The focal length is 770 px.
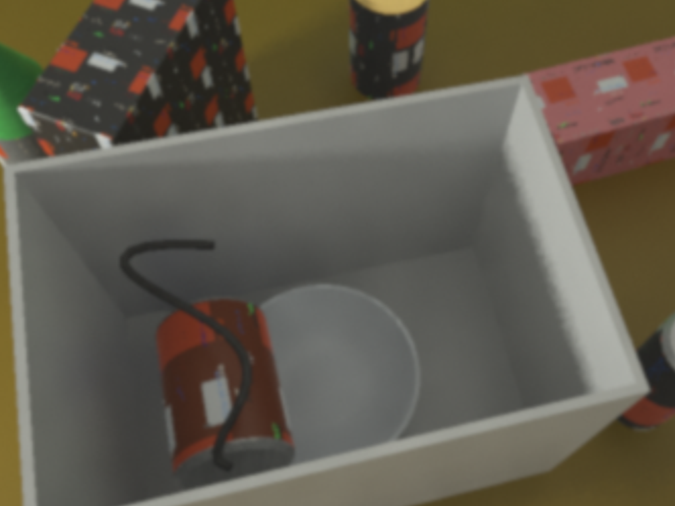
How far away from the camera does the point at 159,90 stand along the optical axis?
1.590 feet

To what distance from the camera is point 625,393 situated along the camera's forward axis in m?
0.37

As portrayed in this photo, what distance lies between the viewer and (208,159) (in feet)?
1.51

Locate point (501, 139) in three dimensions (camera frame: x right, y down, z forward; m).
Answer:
(0.109, -0.075, 0.505)

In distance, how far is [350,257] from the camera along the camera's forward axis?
0.62 meters

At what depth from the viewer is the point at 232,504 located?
1.261ft

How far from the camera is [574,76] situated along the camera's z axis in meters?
0.63

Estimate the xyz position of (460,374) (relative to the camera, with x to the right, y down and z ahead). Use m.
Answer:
(0.098, 0.097, 0.599)

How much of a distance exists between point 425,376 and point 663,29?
0.44m

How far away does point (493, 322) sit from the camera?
618mm

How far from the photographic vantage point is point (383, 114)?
454 mm

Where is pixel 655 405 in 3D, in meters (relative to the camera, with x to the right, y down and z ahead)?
(0.223, 0.107, 0.518)

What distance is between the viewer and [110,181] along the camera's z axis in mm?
459
